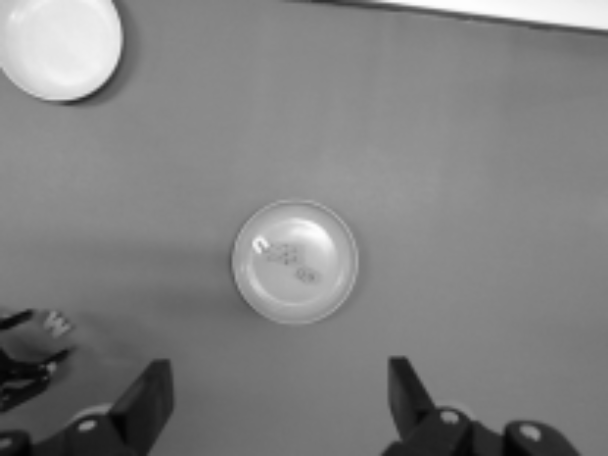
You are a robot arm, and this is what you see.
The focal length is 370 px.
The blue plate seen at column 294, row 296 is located 43.9 cm from the end effector's fingertips.
